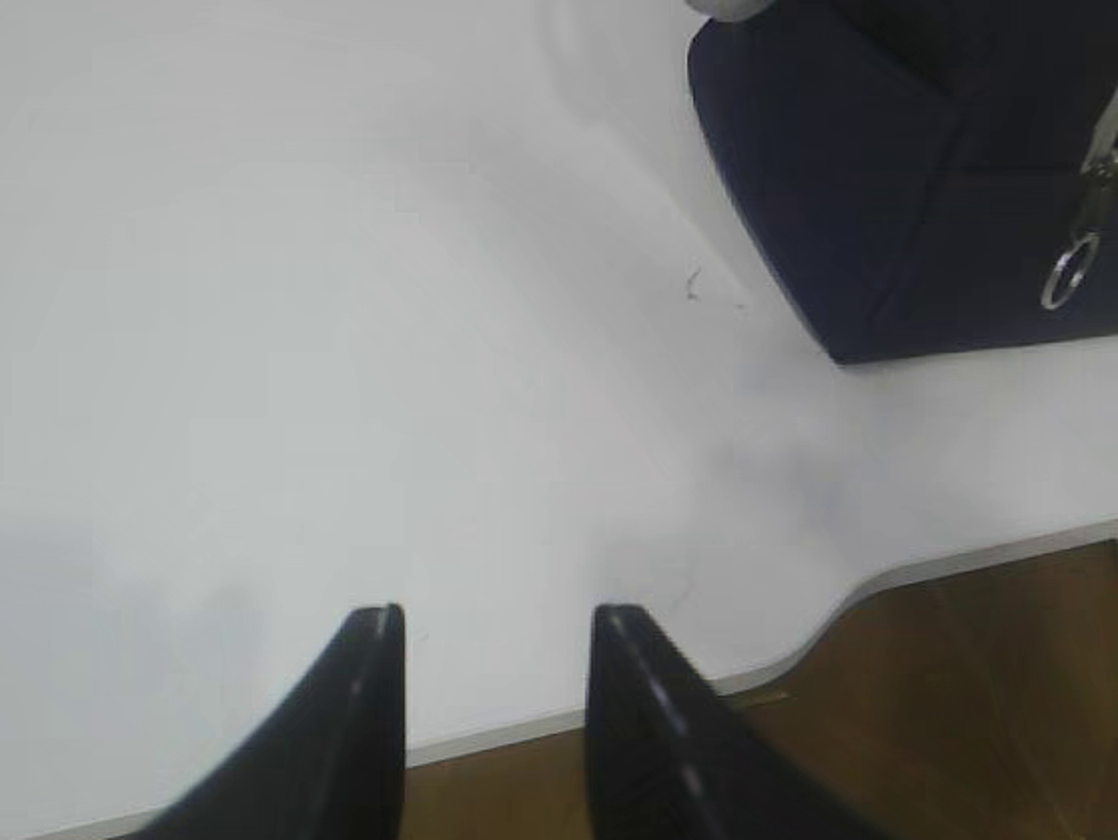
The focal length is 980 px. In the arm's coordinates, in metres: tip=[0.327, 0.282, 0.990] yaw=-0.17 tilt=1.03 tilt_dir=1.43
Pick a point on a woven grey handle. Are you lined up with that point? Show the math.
Woven grey handle: at (732, 3)
Where the gripper would land if it went straight down: below the image
Error right in the image: about 0.087 m
Error up in the image: about 0.308 m
Image right, in the arm's axes = (cos(yaw), sin(yaw)) = (cos(-0.17), sin(-0.17)) = (0.986, -0.169)
Image up, in the arm's axes = (-sin(yaw), cos(yaw)) = (0.169, 0.986)
Move = error right * image right + error up * image up = 0.087 * (0.986, -0.169) + 0.308 * (0.169, 0.986) = (0.138, 0.289) m
New position = tip + move = (0.327, 0.282) + (0.138, 0.289) = (0.465, 0.571) m
Distance to move = sqrt(0.138^2 + 0.289^2) = 0.320 m
Lined up (within 0.02 m)? 0.320 >= 0.02, so no
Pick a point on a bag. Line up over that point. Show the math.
Bag: at (910, 123)
Where the gripper would land if it went straight down: below the image
Error right in the image: about 0.135 m
Error up in the image: about 0.231 m
Image right, in the arm's axes = (cos(yaw), sin(yaw)) = (cos(-0.17), sin(-0.17)) = (0.986, -0.169)
Image up, in the arm's axes = (-sin(yaw), cos(yaw)) = (0.169, 0.986)
Move = error right * image right + error up * image up = 0.135 * (0.986, -0.169) + 0.231 * (0.169, 0.986) = (0.172, 0.205) m
New position = tip + move = (0.327, 0.282) + (0.172, 0.205) = (0.499, 0.487) m
Distance to move = sqrt(0.172^2 + 0.205^2) = 0.268 m
Lined up to begin with (within 0.02 m)? 0.268 >= 0.02, so no
